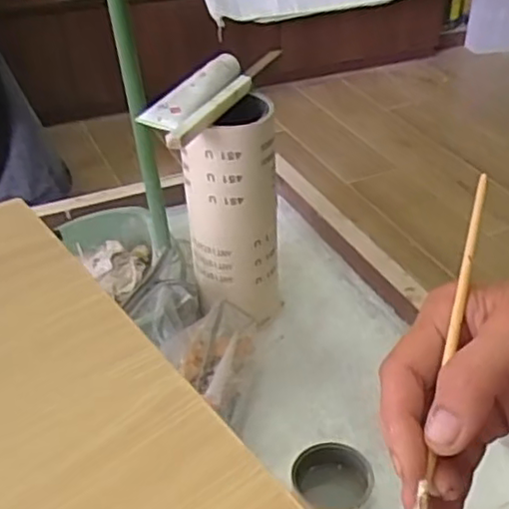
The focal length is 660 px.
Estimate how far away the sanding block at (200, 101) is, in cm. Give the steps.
Edge pixels: (145, 127), (236, 58)
True size: about 12.9 cm
Size in the image = sqrt((236 - 145)^2 + (127 - 58)^2) = 114 px
Distance from the camera = focal length * true size / size in the image = 660 * 12.9 / 114 = 74.7 cm
